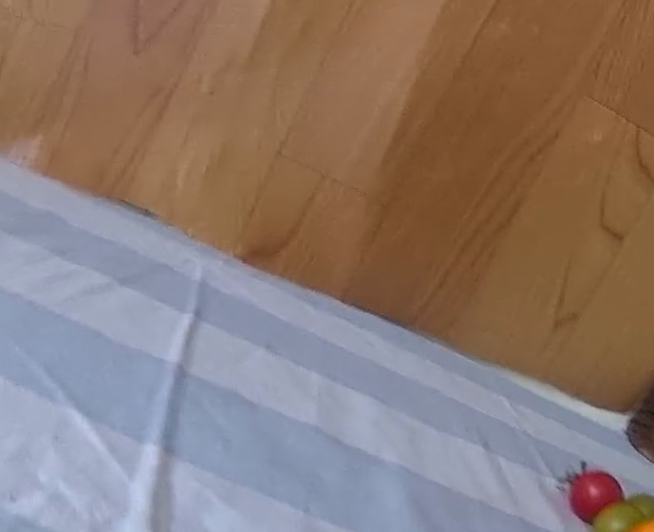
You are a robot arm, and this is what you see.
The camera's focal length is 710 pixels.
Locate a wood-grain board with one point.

(317, 16)

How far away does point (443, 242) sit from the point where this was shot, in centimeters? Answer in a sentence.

The scene depth at point (443, 242) is 53.6 centimeters.

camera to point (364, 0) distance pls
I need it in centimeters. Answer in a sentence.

Seen from the camera, point (364, 0) lies at a depth of 48.0 centimeters.

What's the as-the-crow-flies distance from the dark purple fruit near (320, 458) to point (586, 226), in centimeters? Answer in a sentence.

I don't see the dark purple fruit anywhere in the frame.

